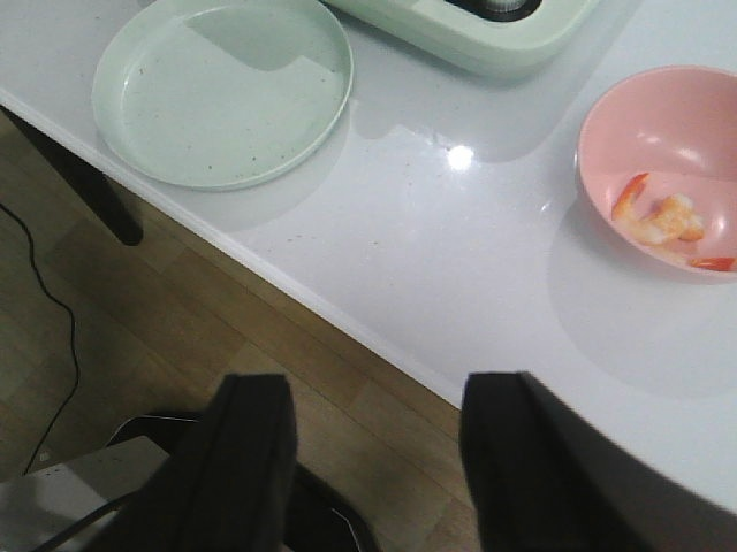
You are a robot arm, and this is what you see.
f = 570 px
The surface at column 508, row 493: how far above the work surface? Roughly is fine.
It's 10 inches up.

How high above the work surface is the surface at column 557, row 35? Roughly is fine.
It's 2 inches up.

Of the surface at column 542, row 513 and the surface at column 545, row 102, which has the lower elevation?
The surface at column 545, row 102 is lower.

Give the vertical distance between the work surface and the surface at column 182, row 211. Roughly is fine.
It's 0 inches up.

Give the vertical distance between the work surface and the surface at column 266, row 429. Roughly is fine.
Its height is 9 inches.

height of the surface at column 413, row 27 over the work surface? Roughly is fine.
Its height is 2 inches.

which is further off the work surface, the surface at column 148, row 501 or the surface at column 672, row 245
The surface at column 148, row 501 is higher.

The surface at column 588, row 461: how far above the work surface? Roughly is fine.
Its height is 10 inches.

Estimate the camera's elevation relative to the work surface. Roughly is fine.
The camera is at 13 inches.

